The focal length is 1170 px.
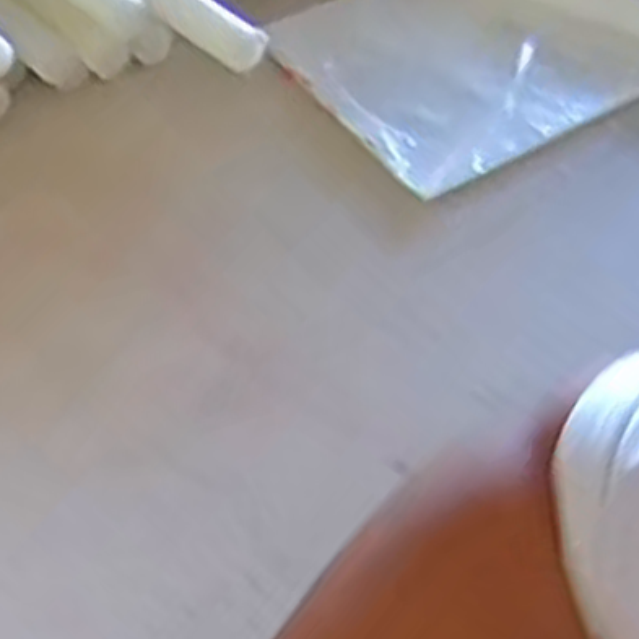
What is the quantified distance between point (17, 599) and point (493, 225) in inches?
10.38

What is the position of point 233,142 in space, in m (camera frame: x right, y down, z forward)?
(-0.043, -0.089, 0.584)

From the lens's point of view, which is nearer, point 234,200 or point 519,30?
point 234,200

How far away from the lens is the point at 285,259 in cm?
53.4

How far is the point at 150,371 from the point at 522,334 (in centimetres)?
16.1

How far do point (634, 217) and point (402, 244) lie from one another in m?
0.109

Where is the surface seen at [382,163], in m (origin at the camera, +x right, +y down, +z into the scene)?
(0.031, -0.077, 0.572)

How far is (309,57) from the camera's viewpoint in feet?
2.053

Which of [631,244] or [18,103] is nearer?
[631,244]

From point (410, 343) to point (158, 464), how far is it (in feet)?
0.395

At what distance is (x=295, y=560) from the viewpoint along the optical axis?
0.442 meters

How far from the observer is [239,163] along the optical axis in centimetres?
57.3

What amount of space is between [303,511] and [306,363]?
0.071 m

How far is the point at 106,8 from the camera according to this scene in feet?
1.916

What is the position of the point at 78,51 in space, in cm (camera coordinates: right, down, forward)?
(-12.3, -13.7, 59.7)

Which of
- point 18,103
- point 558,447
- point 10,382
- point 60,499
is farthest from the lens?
point 18,103

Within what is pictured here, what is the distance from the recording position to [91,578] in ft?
1.431

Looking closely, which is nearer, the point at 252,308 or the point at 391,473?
the point at 391,473

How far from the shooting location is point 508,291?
51.9 cm

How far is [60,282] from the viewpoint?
53.9cm

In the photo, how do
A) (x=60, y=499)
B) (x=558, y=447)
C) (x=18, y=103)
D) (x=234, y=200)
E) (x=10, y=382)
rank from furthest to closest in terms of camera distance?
(x=18, y=103), (x=234, y=200), (x=10, y=382), (x=60, y=499), (x=558, y=447)

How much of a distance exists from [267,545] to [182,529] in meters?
0.033

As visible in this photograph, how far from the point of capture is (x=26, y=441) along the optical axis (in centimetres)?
47.8
